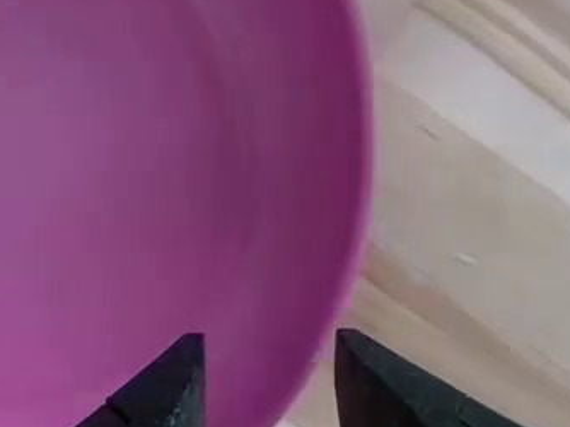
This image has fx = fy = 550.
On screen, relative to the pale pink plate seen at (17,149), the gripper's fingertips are lower.
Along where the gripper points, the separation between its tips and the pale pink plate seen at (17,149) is 5.2 centimetres.
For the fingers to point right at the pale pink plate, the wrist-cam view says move up.
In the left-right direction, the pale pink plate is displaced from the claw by 6.5 centimetres to the left.
